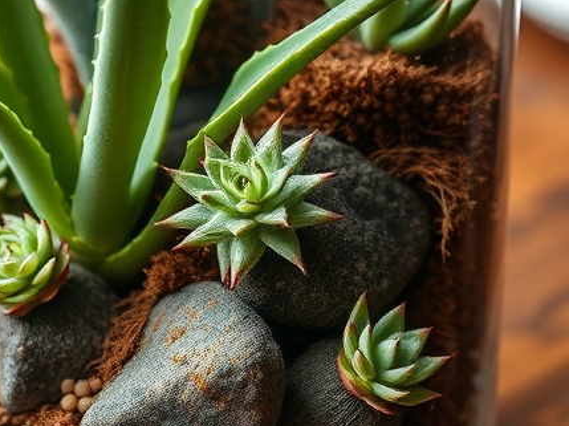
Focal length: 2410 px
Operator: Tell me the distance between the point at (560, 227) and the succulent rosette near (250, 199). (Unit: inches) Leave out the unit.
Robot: 10.5
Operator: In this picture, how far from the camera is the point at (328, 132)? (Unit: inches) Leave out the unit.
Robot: 24.4
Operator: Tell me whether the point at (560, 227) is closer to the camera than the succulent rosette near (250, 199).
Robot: no
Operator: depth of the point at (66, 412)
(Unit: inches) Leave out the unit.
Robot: 23.8
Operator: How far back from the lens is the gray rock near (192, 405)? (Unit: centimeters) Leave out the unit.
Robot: 57.9
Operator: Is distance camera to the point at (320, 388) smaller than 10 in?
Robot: no
